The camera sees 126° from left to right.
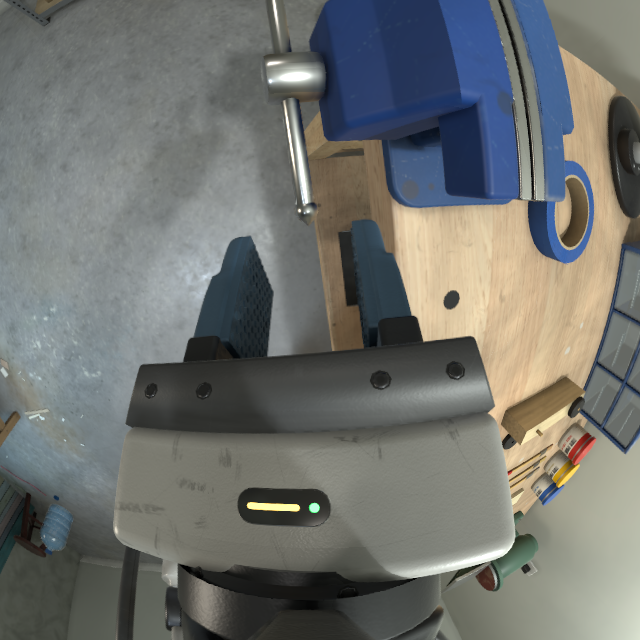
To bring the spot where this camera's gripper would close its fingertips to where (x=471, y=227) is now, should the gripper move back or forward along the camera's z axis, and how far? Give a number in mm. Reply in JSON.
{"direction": "forward", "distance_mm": 91}

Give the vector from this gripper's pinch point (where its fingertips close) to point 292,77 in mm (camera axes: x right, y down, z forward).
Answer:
(-8, -87, -25)

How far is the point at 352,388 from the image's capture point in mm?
63

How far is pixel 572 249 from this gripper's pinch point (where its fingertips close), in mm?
302

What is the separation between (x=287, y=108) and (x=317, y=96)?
1.7 cm

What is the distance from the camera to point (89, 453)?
124.9 centimetres

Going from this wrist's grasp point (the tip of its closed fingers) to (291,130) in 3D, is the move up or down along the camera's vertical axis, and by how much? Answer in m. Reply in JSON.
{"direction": "up", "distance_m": 0.067}

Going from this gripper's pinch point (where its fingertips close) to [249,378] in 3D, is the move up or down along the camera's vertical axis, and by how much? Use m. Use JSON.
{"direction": "down", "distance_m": 0.041}

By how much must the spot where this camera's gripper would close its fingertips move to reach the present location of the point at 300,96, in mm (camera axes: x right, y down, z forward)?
(-4, -84, -14)

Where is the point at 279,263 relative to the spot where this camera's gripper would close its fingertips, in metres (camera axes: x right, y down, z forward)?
(-0.148, -0.187, 0.950)

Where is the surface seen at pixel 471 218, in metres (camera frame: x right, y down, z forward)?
(0.130, -0.087, 0.216)

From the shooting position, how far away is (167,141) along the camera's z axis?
799mm

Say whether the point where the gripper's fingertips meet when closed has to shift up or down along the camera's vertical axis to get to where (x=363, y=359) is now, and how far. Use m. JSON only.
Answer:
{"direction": "down", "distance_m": 0.036}

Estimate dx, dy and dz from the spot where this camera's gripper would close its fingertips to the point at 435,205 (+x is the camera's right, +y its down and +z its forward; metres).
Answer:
(0.091, -0.057, 0.063)

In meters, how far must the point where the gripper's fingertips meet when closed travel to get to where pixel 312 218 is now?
0.030

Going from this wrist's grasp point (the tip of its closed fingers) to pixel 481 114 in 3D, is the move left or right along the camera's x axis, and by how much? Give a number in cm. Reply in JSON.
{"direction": "right", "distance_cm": 5.8}

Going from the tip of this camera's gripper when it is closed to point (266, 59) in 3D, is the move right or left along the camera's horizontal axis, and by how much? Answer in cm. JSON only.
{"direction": "left", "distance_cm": 2.0}

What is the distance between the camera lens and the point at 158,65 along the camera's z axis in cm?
65.3

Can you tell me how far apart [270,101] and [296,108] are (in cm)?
1.4

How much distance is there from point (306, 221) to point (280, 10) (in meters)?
0.126
